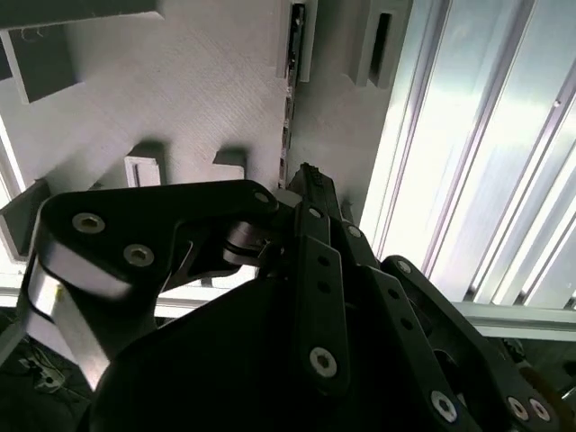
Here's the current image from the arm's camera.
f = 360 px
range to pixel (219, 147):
198mm.
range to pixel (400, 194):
219mm.
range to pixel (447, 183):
215mm.
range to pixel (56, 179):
212mm.
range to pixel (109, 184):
213mm.
